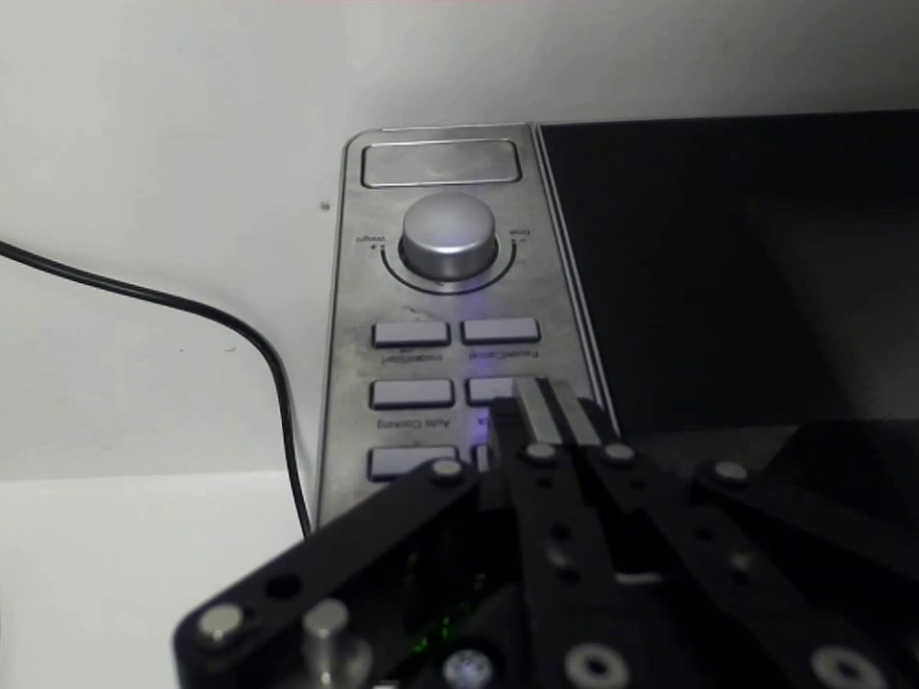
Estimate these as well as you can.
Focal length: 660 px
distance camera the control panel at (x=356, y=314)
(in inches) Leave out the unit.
8.0
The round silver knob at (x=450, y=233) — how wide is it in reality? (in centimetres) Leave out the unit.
3.0
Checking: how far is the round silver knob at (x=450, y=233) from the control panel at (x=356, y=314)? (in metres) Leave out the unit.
0.040
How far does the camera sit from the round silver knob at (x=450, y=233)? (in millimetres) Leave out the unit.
210
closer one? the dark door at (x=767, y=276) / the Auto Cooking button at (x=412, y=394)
Auto Cooking button
